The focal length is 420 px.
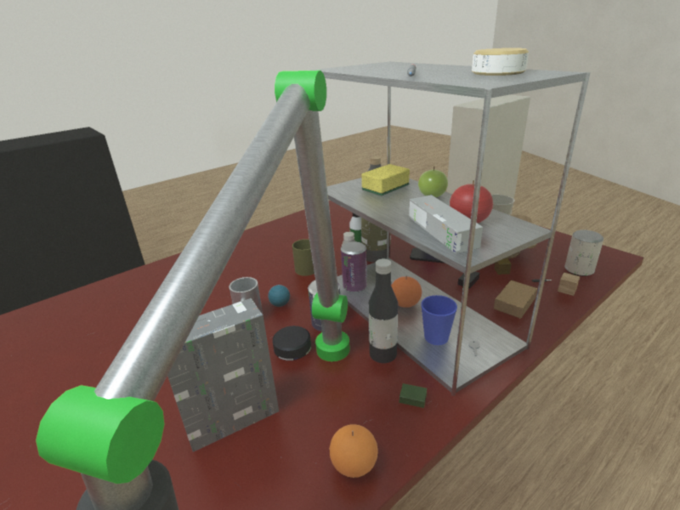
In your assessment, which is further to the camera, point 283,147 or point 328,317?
point 328,317

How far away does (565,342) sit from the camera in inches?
84.47

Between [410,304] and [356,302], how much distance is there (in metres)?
0.143

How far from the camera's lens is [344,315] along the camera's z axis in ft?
2.889

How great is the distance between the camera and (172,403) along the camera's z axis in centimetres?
82.6

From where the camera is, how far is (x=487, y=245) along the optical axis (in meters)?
0.743

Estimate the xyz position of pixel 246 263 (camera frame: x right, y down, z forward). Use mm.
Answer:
(-294, 25, 1311)

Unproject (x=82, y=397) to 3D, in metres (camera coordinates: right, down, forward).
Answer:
(-0.188, 0.104, 0.306)

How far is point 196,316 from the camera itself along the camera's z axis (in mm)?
379

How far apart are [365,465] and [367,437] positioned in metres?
0.040

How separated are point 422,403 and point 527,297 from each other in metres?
0.428

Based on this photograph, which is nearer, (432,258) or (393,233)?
(393,233)

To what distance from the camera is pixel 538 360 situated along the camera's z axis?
2.941 ft

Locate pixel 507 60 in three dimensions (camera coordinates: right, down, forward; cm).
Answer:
(26.0, -30.2, 65.1)

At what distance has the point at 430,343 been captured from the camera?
3.035 feet

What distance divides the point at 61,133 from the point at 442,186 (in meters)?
2.060

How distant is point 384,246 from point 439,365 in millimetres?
473

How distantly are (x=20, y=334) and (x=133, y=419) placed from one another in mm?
994

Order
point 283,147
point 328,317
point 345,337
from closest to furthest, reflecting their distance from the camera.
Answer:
point 283,147 → point 328,317 → point 345,337

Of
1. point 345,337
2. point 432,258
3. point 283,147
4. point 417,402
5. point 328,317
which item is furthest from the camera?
point 432,258

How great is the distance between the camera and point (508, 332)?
94.5cm

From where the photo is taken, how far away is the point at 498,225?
0.810 m

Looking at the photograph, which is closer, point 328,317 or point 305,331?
point 328,317
